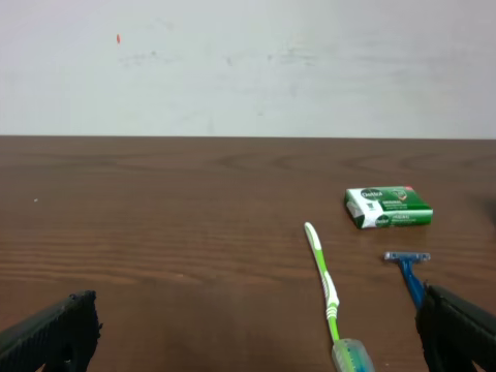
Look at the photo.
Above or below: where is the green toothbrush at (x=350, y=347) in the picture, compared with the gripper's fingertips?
below
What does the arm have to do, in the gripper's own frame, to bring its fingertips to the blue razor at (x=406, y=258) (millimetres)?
right 157, down 142, forward 202
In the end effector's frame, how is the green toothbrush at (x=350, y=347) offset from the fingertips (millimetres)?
right 76, down 148, forward 103
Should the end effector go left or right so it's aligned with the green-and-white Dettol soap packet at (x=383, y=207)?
right
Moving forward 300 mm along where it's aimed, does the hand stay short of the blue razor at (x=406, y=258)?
nope
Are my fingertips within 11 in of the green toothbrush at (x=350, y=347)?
yep
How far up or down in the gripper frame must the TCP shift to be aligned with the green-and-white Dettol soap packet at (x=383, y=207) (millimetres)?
down 118
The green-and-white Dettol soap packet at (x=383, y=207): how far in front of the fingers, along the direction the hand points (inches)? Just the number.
10.4
